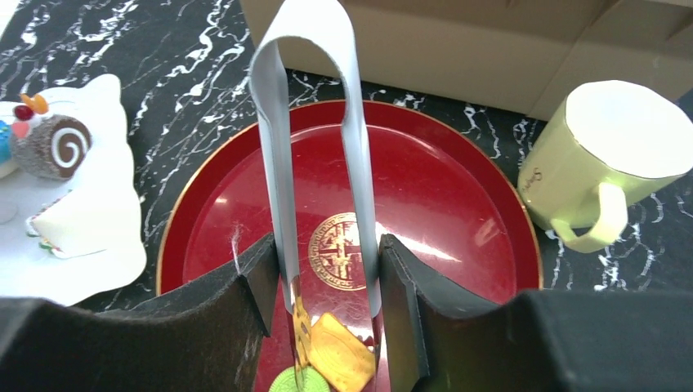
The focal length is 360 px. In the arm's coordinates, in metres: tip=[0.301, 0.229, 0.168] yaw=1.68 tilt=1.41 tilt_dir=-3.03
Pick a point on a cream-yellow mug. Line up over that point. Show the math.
Cream-yellow mug: at (612, 151)
Spot straight below the gripper: (341, 318)
Gap right in the picture ≈ 0.177 m
Gap up in the picture ≈ 0.077 m
Picture right, in the arm's axes = (cos(yaw), sin(yaw)) = (cos(1.68), sin(1.68)) = (-0.109, 0.994)
Picture up, in the arm's axes = (-sin(yaw), cos(yaw)) = (-0.994, -0.109)
Move = gap right * picture right + gap up * picture up = 0.177 * (-0.109, 0.994) + 0.077 * (-0.994, -0.109) = (-0.096, 0.168) m
New position = tip + move = (0.301, 0.229) + (-0.096, 0.168) = (0.205, 0.397) m
Distance to move = sqrt((-0.096)^2 + 0.168^2) = 0.193 m
Lined up before the move (within 0.02 m)? 0.193 >= 0.02, so no
